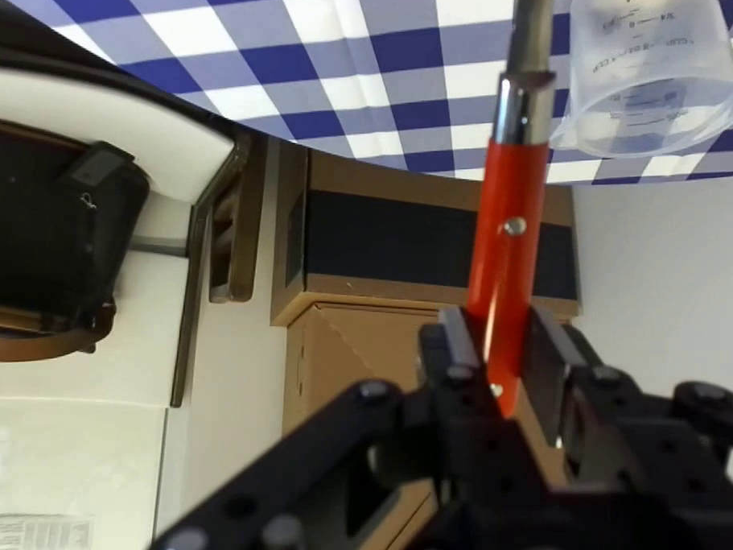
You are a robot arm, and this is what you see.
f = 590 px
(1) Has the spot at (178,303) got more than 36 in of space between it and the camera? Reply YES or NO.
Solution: YES
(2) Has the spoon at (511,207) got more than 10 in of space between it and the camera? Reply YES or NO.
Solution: NO
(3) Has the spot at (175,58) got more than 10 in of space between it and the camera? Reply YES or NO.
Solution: YES
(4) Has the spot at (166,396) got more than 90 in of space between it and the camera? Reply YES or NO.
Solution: NO
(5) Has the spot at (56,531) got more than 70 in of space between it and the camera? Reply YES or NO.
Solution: NO
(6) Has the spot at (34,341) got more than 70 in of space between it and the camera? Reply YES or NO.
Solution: NO
